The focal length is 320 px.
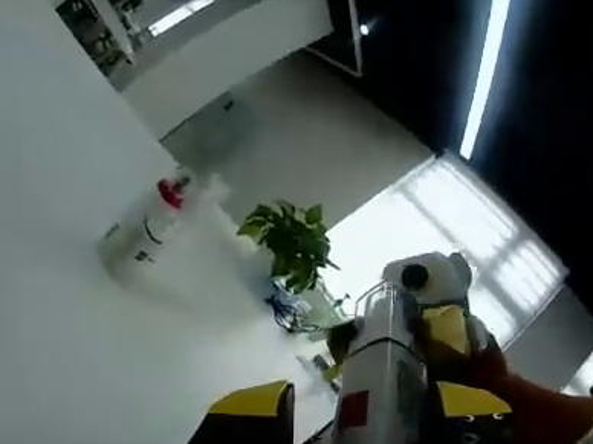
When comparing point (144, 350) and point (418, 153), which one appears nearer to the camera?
point (144, 350)

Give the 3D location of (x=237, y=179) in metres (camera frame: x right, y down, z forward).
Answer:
(-0.596, -0.425, 3.191)

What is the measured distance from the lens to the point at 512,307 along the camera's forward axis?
217.3 cm

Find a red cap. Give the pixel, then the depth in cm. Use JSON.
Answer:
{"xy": [171, 193], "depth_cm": 38.7}

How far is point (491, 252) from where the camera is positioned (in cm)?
241.2

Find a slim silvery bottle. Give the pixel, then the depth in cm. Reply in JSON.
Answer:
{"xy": [376, 356], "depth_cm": 10.6}

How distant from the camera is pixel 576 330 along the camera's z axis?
1.897 m

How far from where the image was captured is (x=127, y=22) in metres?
3.520

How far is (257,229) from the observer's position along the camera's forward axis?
1320mm

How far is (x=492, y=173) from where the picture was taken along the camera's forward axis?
104.86 inches

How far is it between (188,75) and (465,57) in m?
2.375

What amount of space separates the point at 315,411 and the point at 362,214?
2.275 meters

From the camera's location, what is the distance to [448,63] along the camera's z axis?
236.8 cm

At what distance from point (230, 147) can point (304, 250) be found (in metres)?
2.499

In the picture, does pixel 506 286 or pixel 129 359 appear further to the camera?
pixel 506 286

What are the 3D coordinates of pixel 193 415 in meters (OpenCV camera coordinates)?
(-0.127, 0.213, 0.306)

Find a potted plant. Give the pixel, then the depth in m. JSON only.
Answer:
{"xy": [289, 241], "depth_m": 1.167}

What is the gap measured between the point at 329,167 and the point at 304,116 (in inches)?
28.86

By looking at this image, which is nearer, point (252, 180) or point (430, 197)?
point (430, 197)

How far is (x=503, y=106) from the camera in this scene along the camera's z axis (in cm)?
208.8
